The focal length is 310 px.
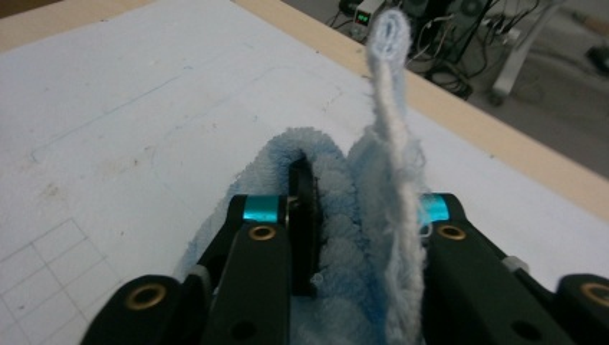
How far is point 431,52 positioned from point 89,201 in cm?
158.5

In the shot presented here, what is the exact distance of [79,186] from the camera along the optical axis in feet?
0.710

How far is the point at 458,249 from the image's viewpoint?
0.068m

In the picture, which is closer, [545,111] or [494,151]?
[494,151]

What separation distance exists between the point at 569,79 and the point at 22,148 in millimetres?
1997

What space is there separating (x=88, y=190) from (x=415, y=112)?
0.274 metres

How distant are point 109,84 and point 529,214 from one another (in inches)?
14.40

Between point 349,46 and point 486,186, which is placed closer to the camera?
point 486,186

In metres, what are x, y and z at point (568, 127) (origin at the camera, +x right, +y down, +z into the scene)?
(1.102, -0.187, 1.293)

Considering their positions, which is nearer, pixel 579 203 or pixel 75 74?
pixel 579 203

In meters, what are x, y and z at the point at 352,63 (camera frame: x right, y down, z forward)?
(0.051, -0.114, 0.328)

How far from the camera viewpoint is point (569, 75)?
151.3 cm

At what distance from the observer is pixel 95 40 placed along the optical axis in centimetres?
31.2

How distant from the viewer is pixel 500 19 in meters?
1.690

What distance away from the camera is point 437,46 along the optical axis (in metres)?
1.443

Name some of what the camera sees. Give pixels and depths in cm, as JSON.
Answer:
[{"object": "terry cloth", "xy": [338, 187], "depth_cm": 9.5}]

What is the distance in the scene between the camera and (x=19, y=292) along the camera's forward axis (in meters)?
0.175

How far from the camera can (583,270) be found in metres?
0.213
